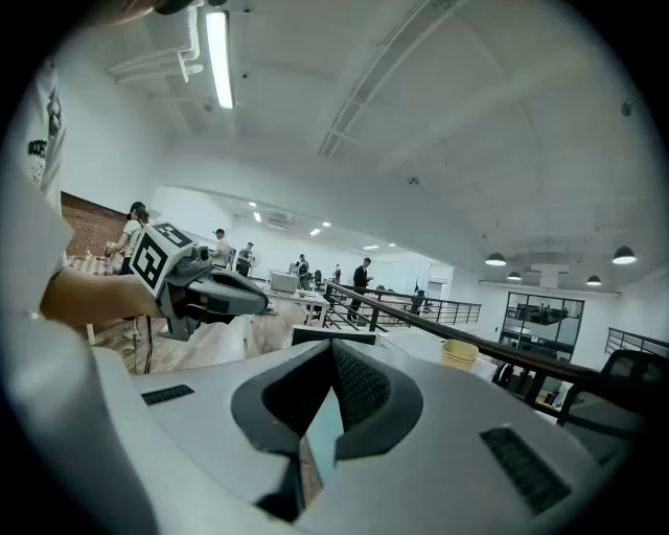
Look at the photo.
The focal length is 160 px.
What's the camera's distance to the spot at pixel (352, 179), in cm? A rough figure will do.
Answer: 305
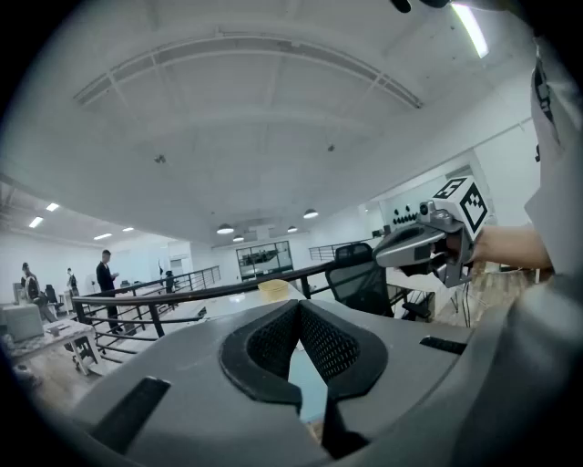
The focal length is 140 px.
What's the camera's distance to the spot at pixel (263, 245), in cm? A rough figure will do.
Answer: 703
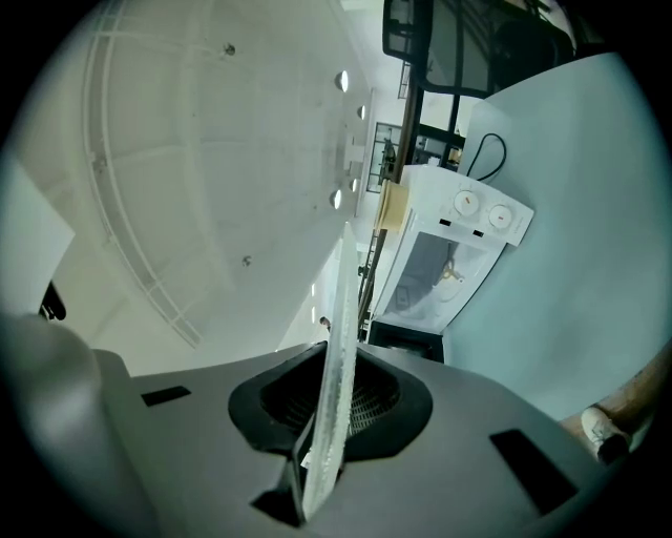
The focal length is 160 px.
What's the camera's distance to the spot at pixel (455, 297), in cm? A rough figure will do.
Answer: 38
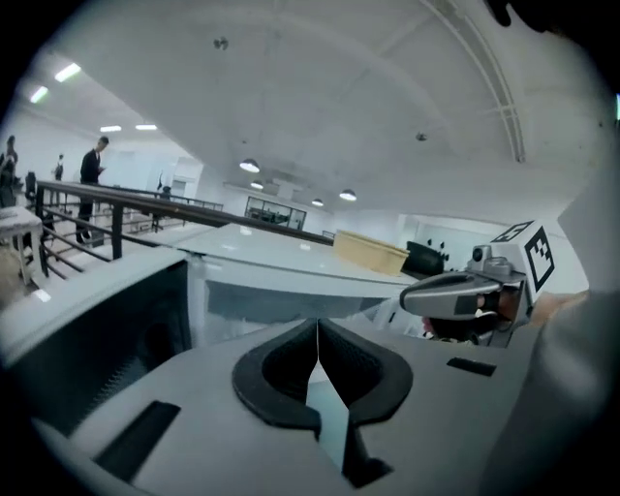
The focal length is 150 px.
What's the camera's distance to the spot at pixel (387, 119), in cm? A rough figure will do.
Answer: 193
